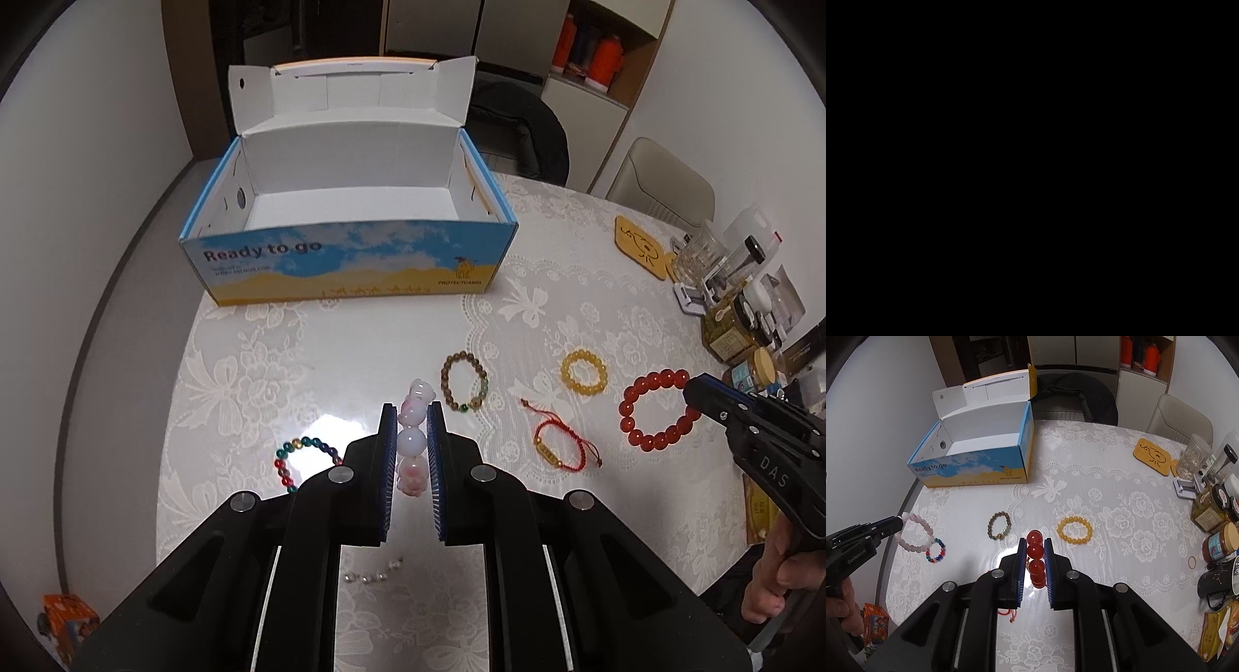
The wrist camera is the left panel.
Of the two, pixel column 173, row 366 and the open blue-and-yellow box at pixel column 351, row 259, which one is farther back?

Pixel column 173, row 366

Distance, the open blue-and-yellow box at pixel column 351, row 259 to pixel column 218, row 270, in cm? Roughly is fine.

15 cm

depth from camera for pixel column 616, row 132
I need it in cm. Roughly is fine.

106 cm

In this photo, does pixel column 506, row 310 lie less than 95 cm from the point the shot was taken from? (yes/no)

Yes

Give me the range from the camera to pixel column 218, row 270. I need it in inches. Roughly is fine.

11 in

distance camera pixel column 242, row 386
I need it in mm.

300 mm

